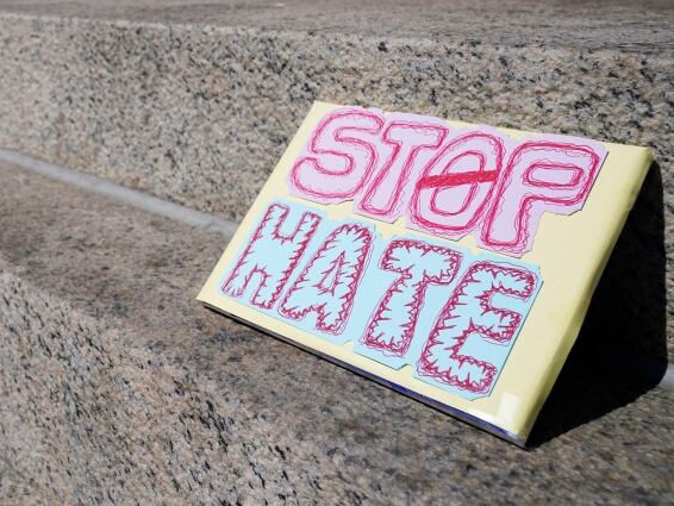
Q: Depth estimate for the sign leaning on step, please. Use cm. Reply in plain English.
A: The camera is 120.2 cm from the sign leaning on step.
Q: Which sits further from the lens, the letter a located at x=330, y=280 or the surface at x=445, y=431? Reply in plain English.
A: I think the letter a located at x=330, y=280.
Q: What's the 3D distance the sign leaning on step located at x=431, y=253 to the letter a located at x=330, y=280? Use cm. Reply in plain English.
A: About 13.0 cm, straight-line.
